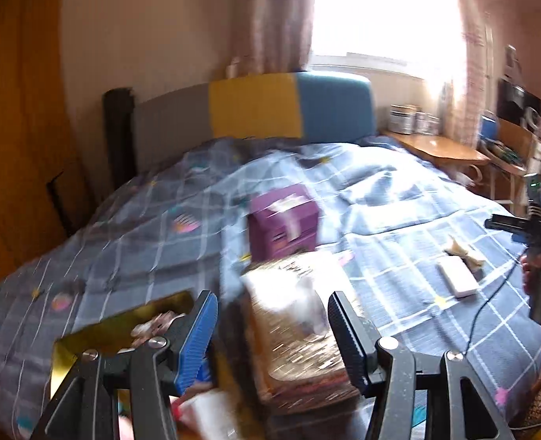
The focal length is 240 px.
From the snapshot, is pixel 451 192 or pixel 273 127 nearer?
pixel 451 192

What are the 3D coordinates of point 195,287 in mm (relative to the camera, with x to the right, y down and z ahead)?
(-133, 118, 401)

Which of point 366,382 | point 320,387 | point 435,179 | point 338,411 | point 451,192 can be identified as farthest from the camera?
point 435,179

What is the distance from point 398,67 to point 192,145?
1.383 meters

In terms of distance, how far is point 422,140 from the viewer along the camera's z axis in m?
1.127

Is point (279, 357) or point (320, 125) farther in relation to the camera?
point (320, 125)

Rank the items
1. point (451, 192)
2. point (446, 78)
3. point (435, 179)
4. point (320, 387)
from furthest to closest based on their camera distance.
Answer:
point (446, 78) → point (435, 179) → point (451, 192) → point (320, 387)

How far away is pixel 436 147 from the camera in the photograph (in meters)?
1.024

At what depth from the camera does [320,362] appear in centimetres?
17.7

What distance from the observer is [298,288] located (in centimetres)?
20.6

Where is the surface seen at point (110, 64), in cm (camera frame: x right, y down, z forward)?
(-87.4, -86.5, 90.2)

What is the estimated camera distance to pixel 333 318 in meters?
0.105

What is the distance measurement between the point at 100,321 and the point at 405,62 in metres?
1.927

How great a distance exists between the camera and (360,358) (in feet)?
0.224

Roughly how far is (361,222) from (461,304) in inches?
11.33

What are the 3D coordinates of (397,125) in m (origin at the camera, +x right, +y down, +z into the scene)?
(0.770, -0.585, 1.253)

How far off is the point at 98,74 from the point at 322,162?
130.0cm

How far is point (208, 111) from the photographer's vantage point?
0.944m

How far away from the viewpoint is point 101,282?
0.422 meters

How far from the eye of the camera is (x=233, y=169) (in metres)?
0.847

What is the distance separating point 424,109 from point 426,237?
53.72 inches

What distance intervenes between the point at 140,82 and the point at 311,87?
88.5 cm

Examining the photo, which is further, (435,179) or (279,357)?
(435,179)
